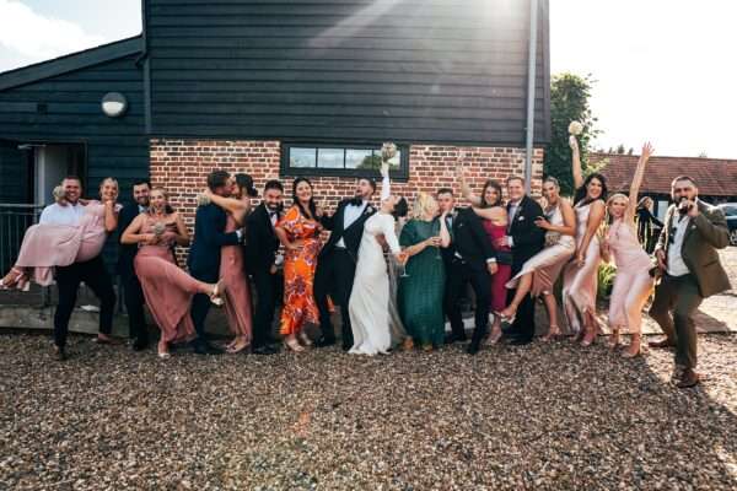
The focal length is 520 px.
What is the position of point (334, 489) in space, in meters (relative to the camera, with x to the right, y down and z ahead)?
(-0.18, 1.30, 2.75)

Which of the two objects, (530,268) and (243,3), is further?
(243,3)

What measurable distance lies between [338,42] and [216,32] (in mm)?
1935

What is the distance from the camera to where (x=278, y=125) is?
26.5 ft

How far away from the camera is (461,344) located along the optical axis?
18.4 ft

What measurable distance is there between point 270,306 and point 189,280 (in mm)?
826

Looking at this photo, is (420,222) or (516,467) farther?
(420,222)

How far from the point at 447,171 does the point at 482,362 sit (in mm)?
3884

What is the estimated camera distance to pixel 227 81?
8.11m

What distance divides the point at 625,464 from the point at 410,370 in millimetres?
2019

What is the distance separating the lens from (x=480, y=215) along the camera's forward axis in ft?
18.0

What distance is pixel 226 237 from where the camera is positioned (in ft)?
16.3

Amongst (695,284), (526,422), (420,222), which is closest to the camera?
(526,422)

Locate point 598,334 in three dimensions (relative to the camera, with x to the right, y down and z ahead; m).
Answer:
(2.69, 1.04, 6.01)

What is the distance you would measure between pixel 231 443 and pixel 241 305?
214cm

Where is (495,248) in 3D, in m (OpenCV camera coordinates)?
(1.34, 0.03, 5.45)

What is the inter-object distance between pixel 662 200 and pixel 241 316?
30089 mm

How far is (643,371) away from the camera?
15.6 feet

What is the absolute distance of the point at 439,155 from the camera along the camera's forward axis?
8055 millimetres

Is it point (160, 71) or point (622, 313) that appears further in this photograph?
point (160, 71)

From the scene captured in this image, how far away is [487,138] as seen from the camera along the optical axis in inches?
315

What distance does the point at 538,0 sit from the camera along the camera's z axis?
26.5ft

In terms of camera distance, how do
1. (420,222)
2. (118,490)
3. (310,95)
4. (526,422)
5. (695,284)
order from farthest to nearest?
1. (310,95)
2. (420,222)
3. (695,284)
4. (526,422)
5. (118,490)
